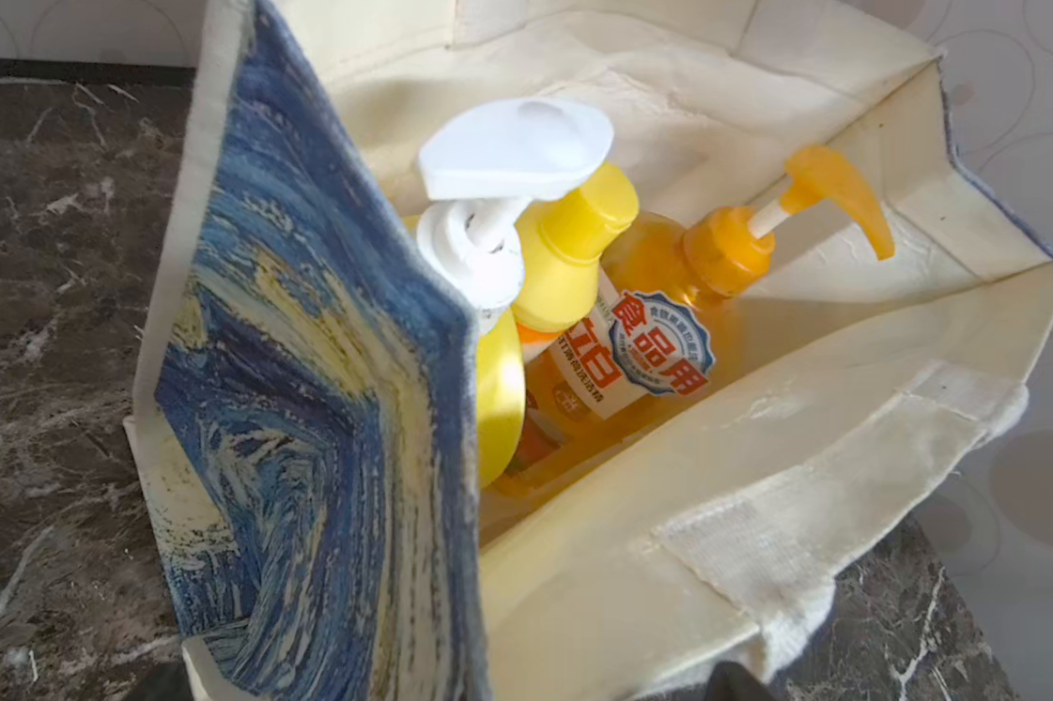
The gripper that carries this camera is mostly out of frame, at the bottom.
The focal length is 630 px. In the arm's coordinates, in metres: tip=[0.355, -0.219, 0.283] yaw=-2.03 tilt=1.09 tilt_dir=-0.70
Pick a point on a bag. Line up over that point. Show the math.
Bag: pixel (407, 655)
Where the gripper would land: (441, 697)
Gap right in the picture ~ 0.003 m
Gap up in the picture ~ 0.008 m
Picture right, in the arm's axes = (cos(yaw), sin(yaw)) = (cos(-2.03), sin(-2.03)) = (-0.443, -0.896)
Picture up, in the arm's axes = (-sin(yaw), cos(yaw)) = (0.896, -0.443)
Move = gap right * picture right + gap up * picture up = 0.003 * (-0.443, -0.896) + 0.008 * (0.896, -0.443) = (0.006, -0.006) m
New position = tip + move = (0.355, -0.219) + (0.006, -0.006) = (0.361, -0.225) m
Length of the move = sqrt(0.006**2 + (-0.006)**2) = 0.008 m
Lined up before the move (within 0.02 m)? 0.008 < 0.02, so yes
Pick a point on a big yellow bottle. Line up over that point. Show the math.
Big yellow bottle: pixel (651, 354)
Where the gripper would land: (441, 697)
Gap right in the picture ~ 0.147 m
Gap up in the picture ~ 0.144 m
Picture right, in the arm's axes = (cos(yaw), sin(yaw)) = (cos(-2.03), sin(-2.03)) = (-0.443, -0.896)
Picture up, in the arm's axes = (-sin(yaw), cos(yaw)) = (0.896, -0.443)
Move = gap right * picture right + gap up * picture up = 0.147 * (-0.443, -0.896) + 0.144 * (0.896, -0.443) = (0.064, -0.196) m
New position = tip + move = (0.355, -0.219) + (0.064, -0.196) = (0.419, -0.415) m
Length of the move = sqrt(0.064**2 + (-0.196)**2) = 0.206 m
Lined up before the move (within 0.02 m)? 0.206 >= 0.02, so no
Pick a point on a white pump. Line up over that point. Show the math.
White pump: pixel (519, 150)
Where the gripper would land: (441, 697)
Gap right in the picture ~ 0.009 m
Gap up in the picture ~ 0.097 m
Picture right, in the arm's axes = (cos(yaw), sin(yaw)) = (cos(-2.03), sin(-2.03)) = (-0.443, -0.896)
Picture up, in the arm's axes = (-sin(yaw), cos(yaw)) = (0.896, -0.443)
Move = gap right * picture right + gap up * picture up = 0.009 * (-0.443, -0.896) + 0.097 * (0.896, -0.443) = (0.083, -0.051) m
New position = tip + move = (0.355, -0.219) + (0.083, -0.051) = (0.438, -0.270) m
Length of the move = sqrt(0.083**2 + (-0.051)**2) = 0.097 m
Lined up before the move (within 0.02 m)? 0.097 >= 0.02, so no
